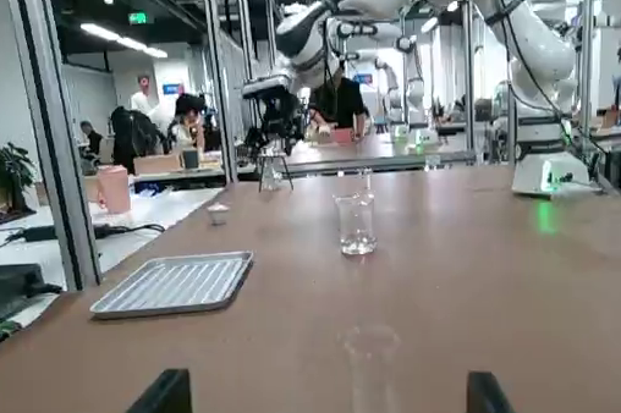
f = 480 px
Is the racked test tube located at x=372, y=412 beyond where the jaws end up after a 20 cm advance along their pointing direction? Yep.
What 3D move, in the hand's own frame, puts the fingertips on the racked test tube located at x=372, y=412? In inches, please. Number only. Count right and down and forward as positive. [0.7, 5.7, 9.3]
